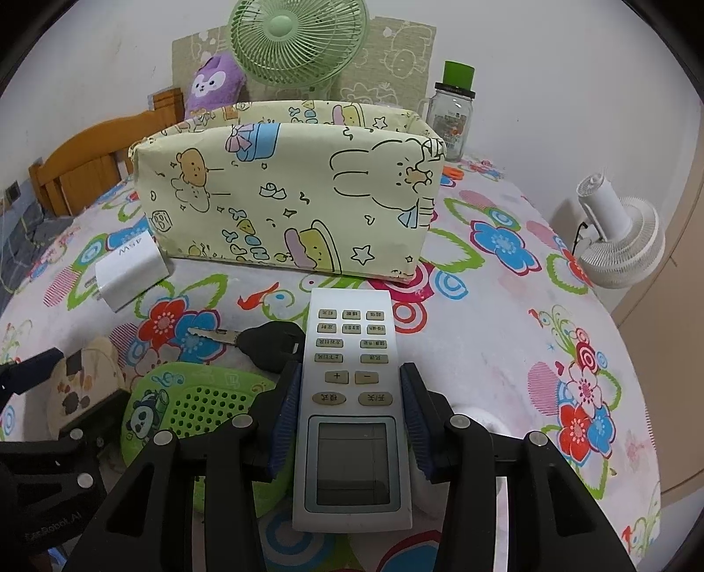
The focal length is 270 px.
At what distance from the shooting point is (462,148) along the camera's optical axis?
1.294 ft

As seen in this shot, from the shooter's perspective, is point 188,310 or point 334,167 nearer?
point 334,167

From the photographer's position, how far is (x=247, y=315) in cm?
15.6

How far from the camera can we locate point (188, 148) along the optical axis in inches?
4.40

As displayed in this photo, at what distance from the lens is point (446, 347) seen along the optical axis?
5.92 inches

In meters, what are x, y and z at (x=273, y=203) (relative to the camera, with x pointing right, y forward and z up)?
(-0.043, 0.140, 0.055)

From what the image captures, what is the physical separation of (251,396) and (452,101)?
0.485m

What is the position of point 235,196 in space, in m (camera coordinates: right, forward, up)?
(-0.065, 0.137, 0.060)

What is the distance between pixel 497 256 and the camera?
22.0 cm

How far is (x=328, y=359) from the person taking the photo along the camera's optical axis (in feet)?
0.391

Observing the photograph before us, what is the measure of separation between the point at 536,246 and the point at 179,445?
0.337 meters

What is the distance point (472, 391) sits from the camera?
0.132m

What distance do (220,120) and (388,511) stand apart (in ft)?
1.046

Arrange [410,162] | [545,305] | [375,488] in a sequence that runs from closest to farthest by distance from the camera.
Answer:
[375,488]
[410,162]
[545,305]

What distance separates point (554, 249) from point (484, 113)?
0.410 m

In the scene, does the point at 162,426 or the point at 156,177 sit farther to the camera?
the point at 156,177

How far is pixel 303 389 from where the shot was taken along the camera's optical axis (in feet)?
0.358
